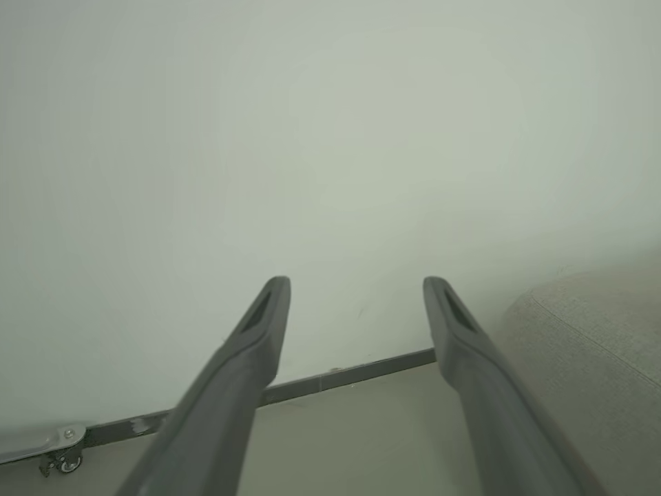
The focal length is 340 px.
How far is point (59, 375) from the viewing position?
0.610m

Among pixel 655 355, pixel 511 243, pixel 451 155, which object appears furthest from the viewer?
pixel 511 243

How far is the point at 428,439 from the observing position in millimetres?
647

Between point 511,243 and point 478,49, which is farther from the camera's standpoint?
point 511,243

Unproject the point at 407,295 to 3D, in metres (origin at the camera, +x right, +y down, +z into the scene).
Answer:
(0.175, 0.107, 0.739)

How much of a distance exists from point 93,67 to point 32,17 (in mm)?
83

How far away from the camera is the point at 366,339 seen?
0.760 metres

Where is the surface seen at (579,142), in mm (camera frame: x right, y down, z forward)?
(550, -235, 689)

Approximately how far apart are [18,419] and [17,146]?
49.0cm

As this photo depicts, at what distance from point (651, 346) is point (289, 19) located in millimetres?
648

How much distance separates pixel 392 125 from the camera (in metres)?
0.588

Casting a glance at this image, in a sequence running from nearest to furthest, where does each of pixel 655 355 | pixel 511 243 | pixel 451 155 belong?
pixel 655 355 < pixel 451 155 < pixel 511 243

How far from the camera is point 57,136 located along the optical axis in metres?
0.491

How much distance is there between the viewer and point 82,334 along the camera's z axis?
1.954 ft

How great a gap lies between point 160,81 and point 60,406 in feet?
1.976

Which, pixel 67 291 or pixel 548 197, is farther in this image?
pixel 548 197

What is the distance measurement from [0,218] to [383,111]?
1.979ft

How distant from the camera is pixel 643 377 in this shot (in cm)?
33.3

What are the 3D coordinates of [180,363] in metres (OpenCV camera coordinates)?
(-0.291, 0.225, 0.664)

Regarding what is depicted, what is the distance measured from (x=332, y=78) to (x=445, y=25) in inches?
8.22

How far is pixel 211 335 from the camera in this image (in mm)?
659

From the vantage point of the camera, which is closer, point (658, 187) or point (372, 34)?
point (372, 34)

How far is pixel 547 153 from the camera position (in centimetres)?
68.1
